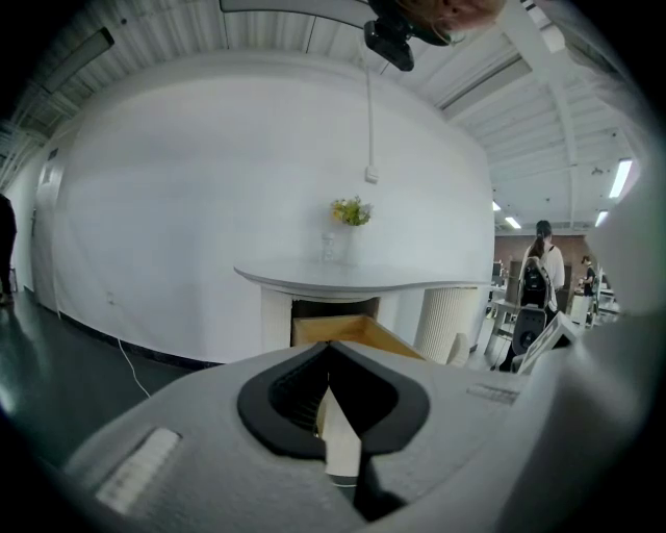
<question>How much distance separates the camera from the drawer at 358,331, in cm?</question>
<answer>Roughly 43.3 cm from the viewpoint.</answer>
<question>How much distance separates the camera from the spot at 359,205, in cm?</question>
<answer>Roughly 73.7 cm from the viewpoint.</answer>
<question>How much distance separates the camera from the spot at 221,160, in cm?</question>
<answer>Roughly 70.5 cm from the viewpoint.</answer>
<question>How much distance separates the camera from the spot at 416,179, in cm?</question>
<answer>Roughly 106.6 cm from the viewpoint.</answer>
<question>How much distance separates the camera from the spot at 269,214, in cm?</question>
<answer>Roughly 80.8 cm from the viewpoint.</answer>
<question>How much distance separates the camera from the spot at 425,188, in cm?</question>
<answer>Roughly 109.2 cm from the viewpoint.</answer>
